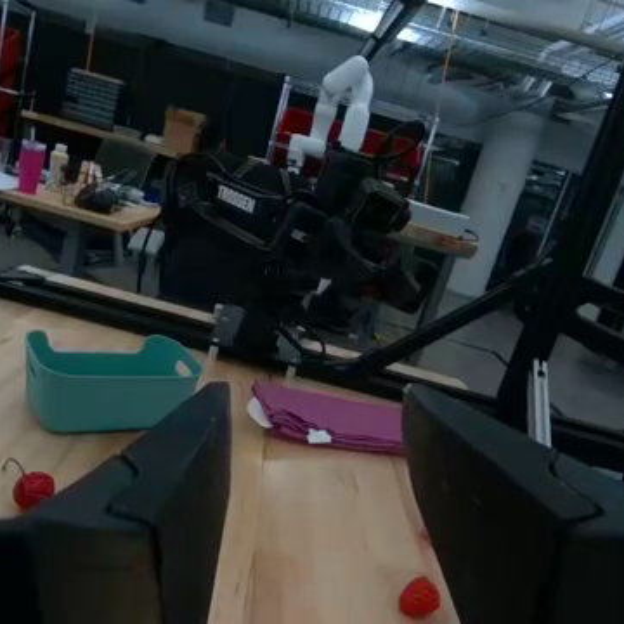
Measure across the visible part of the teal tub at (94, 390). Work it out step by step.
Real size ≈ 14.3 cm
Edges: (26, 382), (196, 382)
Apparent size = 196 - 26 = 170 px
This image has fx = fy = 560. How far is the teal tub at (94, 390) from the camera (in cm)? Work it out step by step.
Depth = focal length × real size / apparent size = 560 × 14.3 / 170 = 47.1 cm
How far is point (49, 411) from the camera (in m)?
0.451
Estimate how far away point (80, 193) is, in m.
2.051
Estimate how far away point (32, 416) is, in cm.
48.5
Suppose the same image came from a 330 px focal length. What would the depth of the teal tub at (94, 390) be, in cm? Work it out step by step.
Depth = focal length × real size / apparent size = 330 × 14.3 / 170 = 27.8 cm
